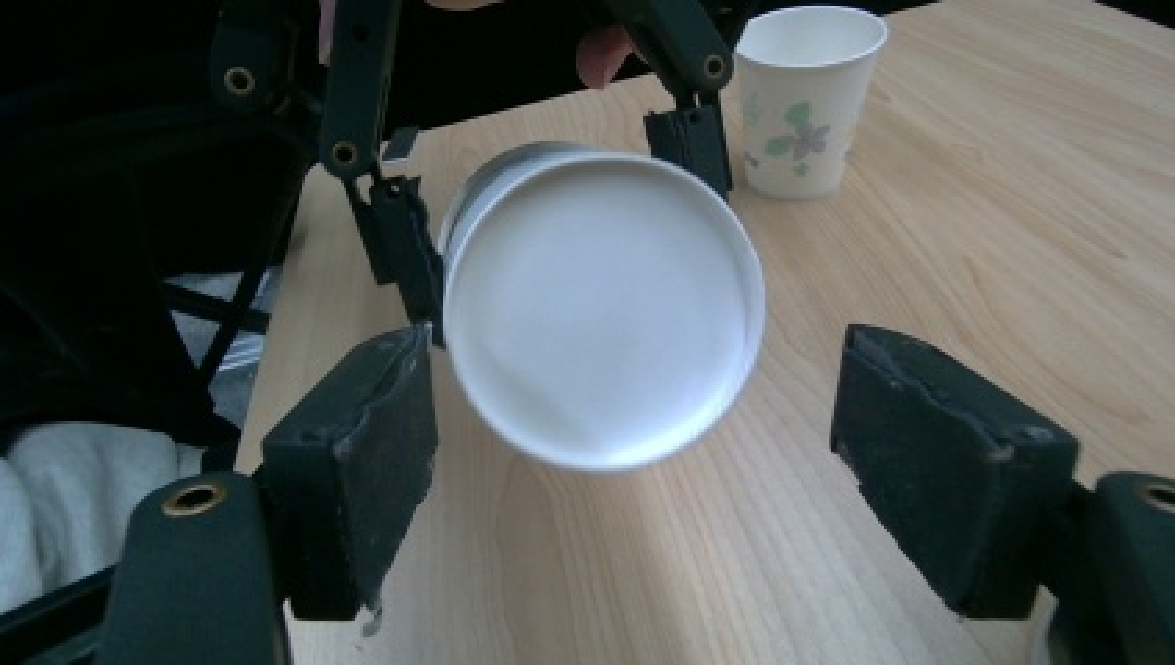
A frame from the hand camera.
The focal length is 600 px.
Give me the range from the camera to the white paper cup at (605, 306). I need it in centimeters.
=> 10.6cm
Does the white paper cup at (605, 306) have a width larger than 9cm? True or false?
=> false
